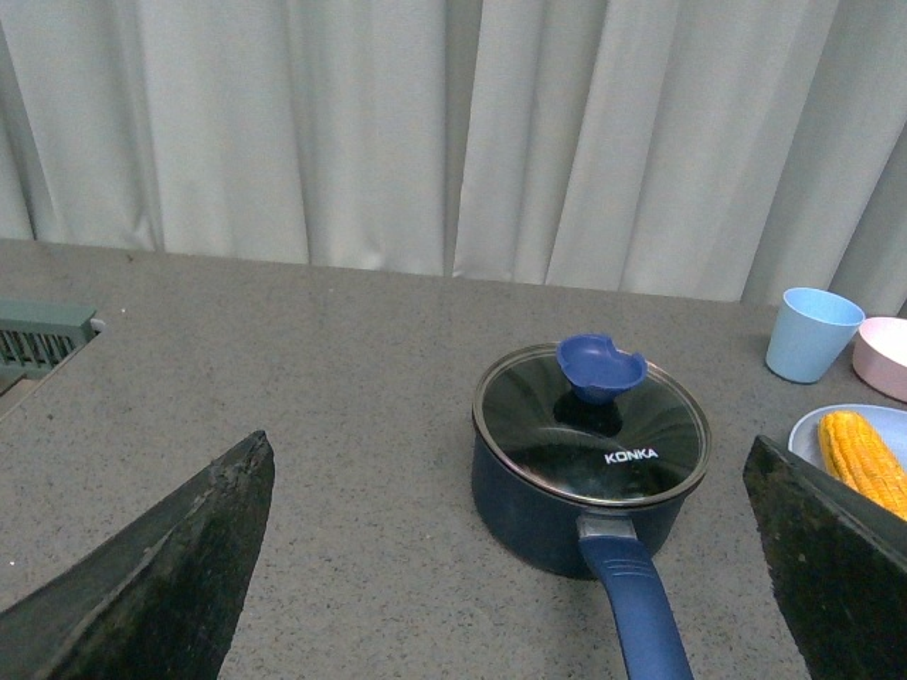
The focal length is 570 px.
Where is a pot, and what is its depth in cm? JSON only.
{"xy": [584, 482], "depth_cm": 34.9}
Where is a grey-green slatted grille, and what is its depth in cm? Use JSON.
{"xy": [38, 332], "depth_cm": 62.3}
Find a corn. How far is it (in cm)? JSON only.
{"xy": [858, 456], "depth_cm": 45.2}
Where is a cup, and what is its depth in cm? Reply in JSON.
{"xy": [817, 322], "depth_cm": 55.9}
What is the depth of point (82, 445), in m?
0.466
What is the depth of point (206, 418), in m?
0.502
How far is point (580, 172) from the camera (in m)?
0.653
